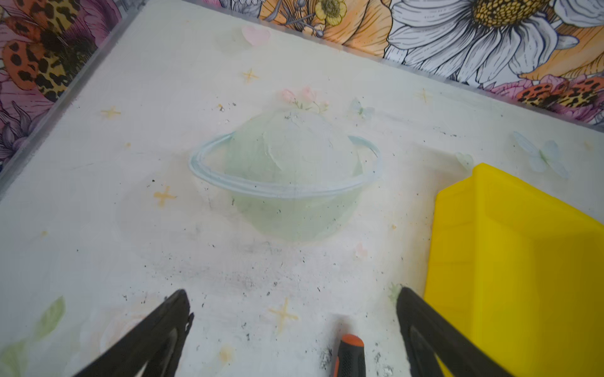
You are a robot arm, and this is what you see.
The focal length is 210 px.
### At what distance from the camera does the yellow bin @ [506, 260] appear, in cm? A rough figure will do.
30 centimetres or so.

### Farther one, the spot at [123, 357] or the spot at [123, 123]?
The spot at [123, 123] is the more distant one.

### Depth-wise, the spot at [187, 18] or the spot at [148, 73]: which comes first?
That's the spot at [148, 73].

